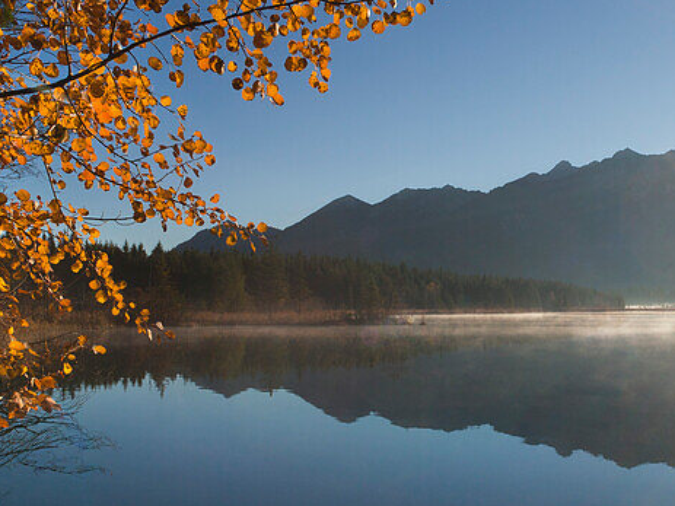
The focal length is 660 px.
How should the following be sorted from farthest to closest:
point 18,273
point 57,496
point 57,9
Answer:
point 57,496, point 18,273, point 57,9

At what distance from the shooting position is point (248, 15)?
452 centimetres

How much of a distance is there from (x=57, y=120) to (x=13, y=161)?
239 cm

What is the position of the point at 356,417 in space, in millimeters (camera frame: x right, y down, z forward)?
(918, 6179, 24637)

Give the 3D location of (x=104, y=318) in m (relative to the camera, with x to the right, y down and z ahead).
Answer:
(-25.09, 8.00, 83.81)

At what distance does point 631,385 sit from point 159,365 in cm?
2991

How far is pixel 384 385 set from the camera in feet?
106

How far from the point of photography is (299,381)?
3532cm

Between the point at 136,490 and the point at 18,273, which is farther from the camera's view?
the point at 136,490

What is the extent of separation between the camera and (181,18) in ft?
13.5

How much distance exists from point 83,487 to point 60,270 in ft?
255

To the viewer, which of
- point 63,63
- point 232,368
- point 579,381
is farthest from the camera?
point 232,368

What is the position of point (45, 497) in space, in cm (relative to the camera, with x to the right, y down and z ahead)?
(-621, 558, 1643)

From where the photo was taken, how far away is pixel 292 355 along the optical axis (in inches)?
1999

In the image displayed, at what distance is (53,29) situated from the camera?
514cm

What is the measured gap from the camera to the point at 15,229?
6277 mm

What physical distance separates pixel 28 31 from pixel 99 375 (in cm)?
3779

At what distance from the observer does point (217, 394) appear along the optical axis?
104 feet

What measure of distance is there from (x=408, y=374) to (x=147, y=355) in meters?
25.4

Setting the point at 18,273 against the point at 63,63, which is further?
the point at 18,273

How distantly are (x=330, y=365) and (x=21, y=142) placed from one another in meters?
36.8

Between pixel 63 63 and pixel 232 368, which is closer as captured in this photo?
pixel 63 63

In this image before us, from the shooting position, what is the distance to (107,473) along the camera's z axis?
18.4m
